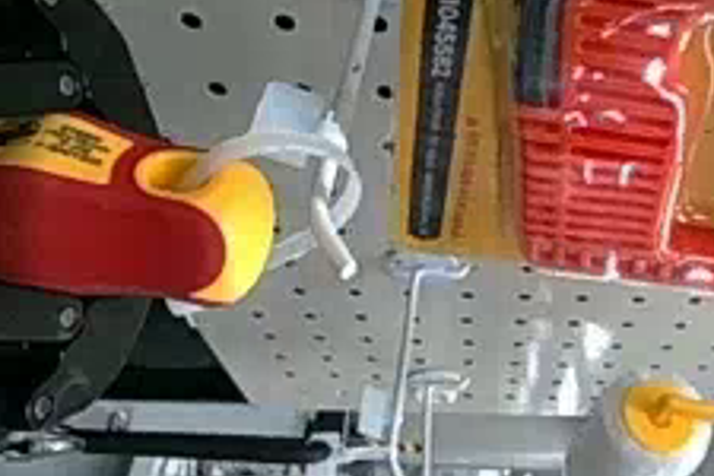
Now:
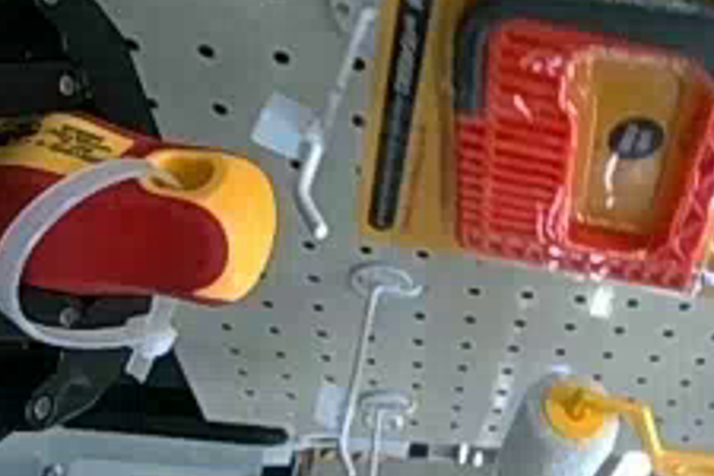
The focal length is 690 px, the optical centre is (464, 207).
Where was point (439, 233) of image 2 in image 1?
[497, 238]
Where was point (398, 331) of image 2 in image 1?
[444, 311]
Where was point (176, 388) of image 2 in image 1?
[210, 368]
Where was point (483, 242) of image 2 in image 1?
[557, 256]
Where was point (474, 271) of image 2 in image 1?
hidden
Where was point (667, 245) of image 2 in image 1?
out of view
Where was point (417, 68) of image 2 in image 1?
[461, 39]
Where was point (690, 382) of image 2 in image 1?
out of view
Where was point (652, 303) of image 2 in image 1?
out of view
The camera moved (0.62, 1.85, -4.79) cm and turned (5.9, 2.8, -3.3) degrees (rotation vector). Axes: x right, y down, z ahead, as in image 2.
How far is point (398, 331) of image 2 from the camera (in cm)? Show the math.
Match in image 1: (444, 311)
Lens distortion: small
With the camera's turn undone = (444, 311) rotated by (-5.9, -2.8, 3.3) degrees = (401, 383)
Parallax in y = 383 − 331 = 52 px
Pixels from centre = 383 − 207 = 176 px
Depth = (focal length × move down − pixels from centre × move ahead) ÷ parallax = (690 × 1.85 − 176 × (-4.79)) ÷ 52 = (1276.5 − (-843.04)) ÷ 52 = 2119.54 ÷ 52 = 40.8 cm
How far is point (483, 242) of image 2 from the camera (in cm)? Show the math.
Match in image 1: (557, 256)
Lens distortion: small
With the camera's turn undone = (557, 256) rotated by (-5.9, -2.8, 3.3) degrees = (519, 332)
Parallax in y = 332 − 242 = 90 px
Pixels from centre = 332 − 207 = 125 px
Depth = (focal length × move down − pixels from centre × move ahead) ÷ parallax = (690 × 1.85 − 125 × (-4.79)) ÷ 90 = (1276.5 − (-598.75)) ÷ 90 = 1875.25 ÷ 90 = 20.8 cm
